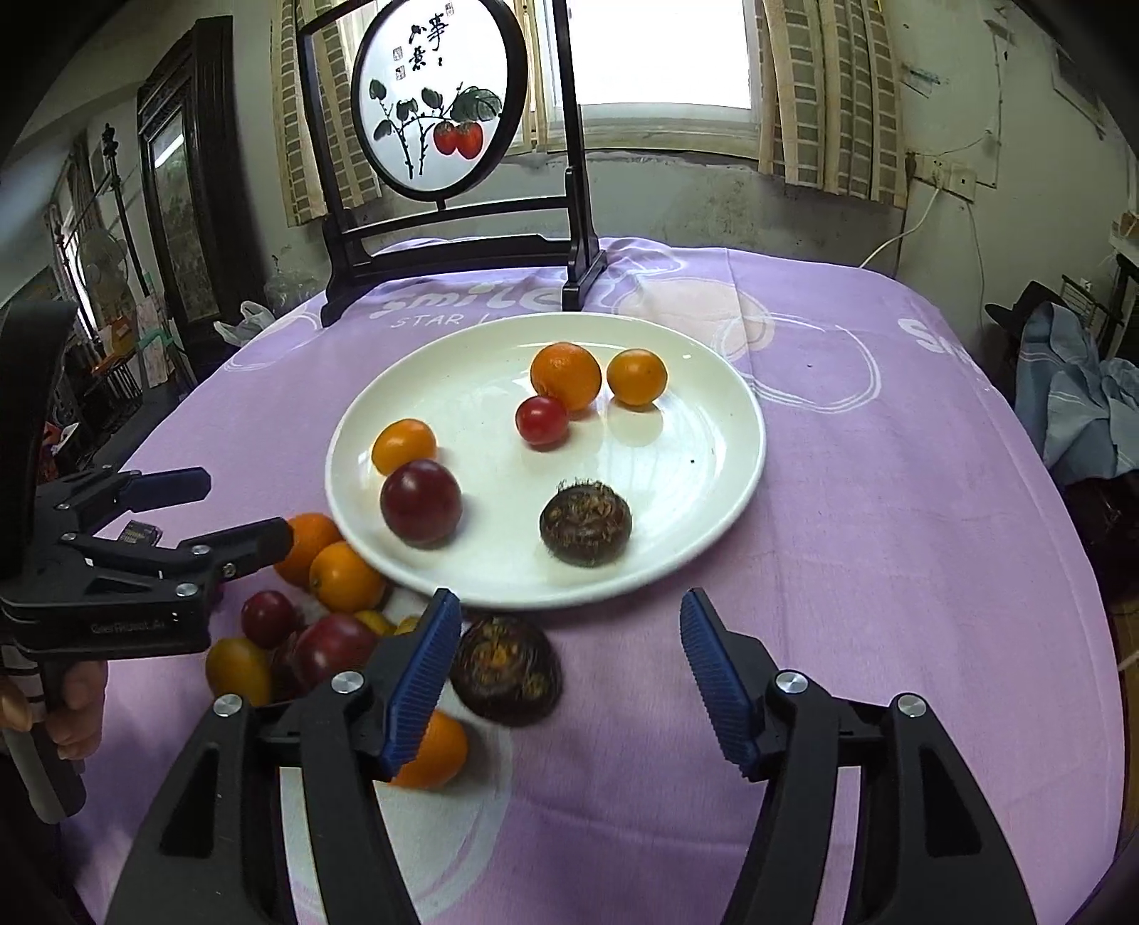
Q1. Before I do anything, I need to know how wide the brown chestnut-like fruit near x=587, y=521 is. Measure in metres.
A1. 0.04 metres.

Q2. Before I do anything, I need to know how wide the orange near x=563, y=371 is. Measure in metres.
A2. 0.04 metres.

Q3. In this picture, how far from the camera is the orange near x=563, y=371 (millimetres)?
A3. 257 millimetres.

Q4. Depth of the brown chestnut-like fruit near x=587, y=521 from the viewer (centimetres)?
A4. 19 centimetres.

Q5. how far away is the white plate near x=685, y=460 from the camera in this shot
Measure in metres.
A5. 0.25 metres.

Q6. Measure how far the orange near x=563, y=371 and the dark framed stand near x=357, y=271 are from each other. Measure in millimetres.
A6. 457 millimetres.

